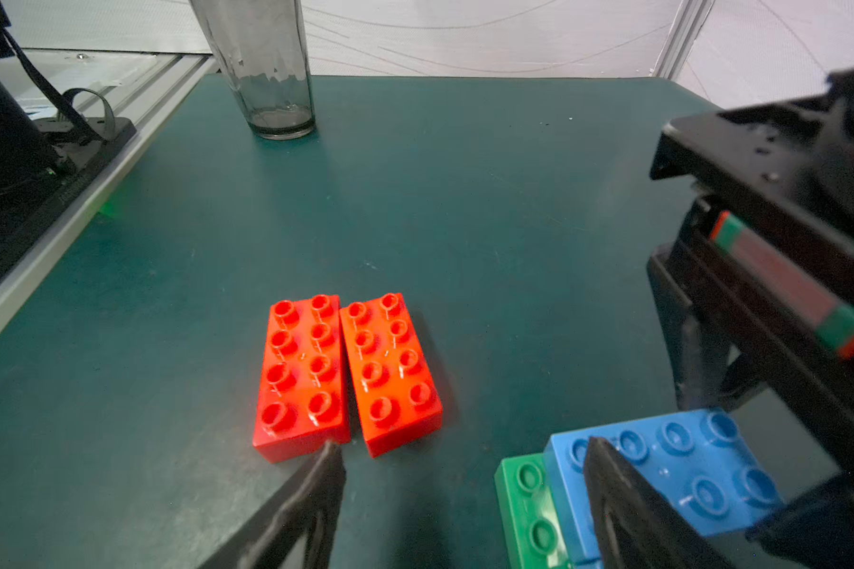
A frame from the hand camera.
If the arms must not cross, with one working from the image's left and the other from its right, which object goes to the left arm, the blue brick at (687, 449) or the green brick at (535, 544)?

The green brick

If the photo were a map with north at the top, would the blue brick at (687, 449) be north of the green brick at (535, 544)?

Yes

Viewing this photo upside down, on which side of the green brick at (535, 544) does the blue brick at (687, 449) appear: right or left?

Left

